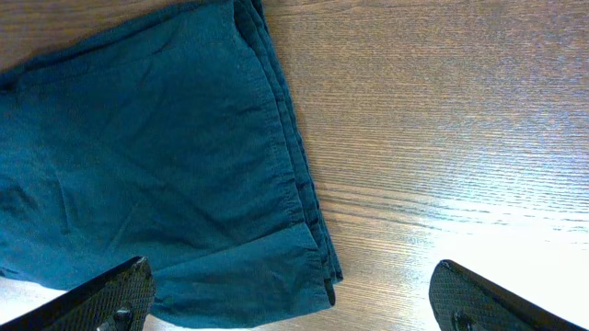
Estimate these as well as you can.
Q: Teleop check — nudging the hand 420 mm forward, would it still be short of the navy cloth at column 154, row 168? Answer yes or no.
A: no
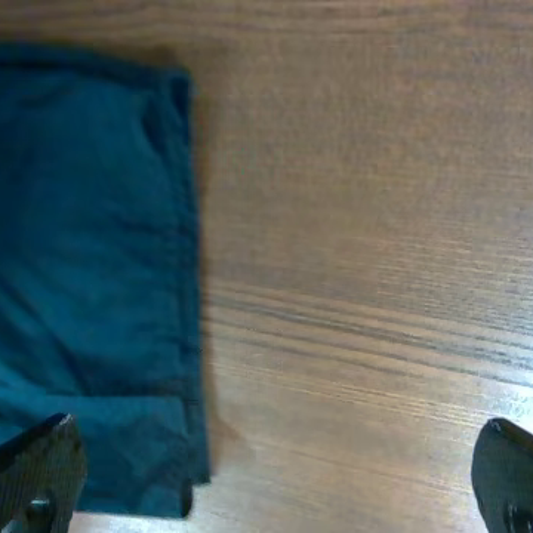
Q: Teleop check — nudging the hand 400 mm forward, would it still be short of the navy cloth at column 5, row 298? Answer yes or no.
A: no
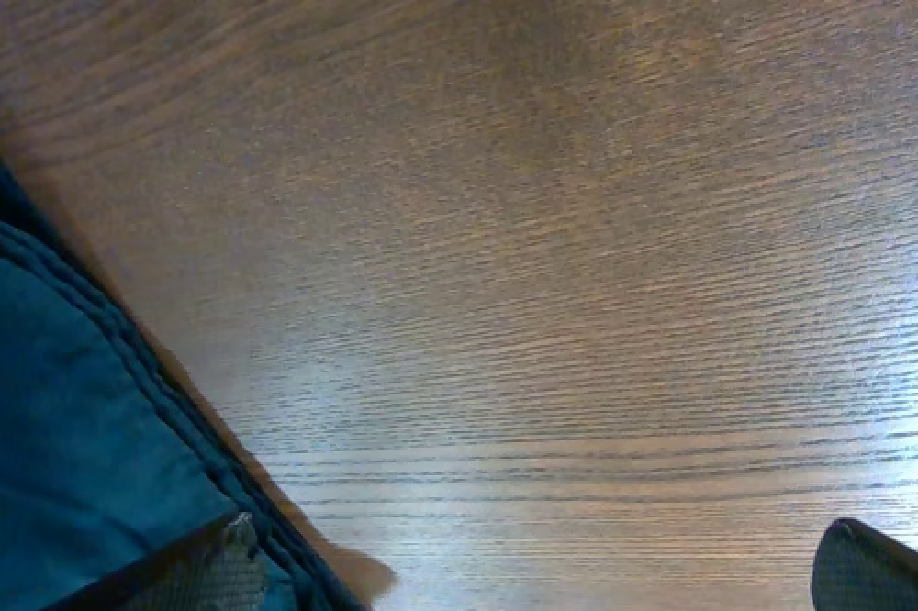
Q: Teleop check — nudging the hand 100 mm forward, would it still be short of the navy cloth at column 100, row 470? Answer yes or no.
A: yes
